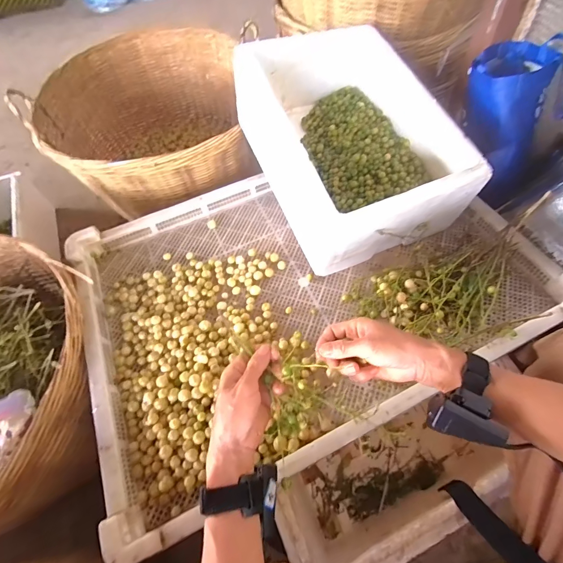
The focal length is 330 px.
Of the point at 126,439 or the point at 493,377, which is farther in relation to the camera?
the point at 126,439

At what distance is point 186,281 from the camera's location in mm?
690

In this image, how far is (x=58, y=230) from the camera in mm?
1277

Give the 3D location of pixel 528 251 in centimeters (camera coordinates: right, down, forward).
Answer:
(46.6, -5.6, 59.6)

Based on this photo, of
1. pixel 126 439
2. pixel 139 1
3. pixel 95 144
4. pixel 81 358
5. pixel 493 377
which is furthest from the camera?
pixel 139 1

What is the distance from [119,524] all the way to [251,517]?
9.01 inches

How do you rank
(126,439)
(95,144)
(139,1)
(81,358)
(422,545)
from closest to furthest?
(422,545), (126,439), (81,358), (95,144), (139,1)

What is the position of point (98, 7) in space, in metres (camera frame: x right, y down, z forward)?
(-1.084, -1.636, 2.082)

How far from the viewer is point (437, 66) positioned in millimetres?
828

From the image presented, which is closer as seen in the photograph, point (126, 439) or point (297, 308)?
point (126, 439)

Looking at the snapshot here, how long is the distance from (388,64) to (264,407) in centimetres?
70.1

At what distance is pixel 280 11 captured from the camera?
901mm

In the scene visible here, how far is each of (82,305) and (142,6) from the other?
2.394 meters

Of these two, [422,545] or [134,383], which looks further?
[134,383]

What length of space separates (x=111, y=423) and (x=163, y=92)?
107.1cm

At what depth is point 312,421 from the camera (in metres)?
0.510

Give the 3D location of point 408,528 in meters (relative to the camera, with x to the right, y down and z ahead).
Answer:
(0.178, 0.344, 0.453)

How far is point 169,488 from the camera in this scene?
495mm

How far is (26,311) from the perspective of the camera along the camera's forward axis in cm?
62.9

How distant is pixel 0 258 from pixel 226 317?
1.801ft

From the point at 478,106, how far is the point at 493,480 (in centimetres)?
67.4

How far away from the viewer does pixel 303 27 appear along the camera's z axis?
0.839 m

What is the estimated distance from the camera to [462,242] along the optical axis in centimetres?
66.6
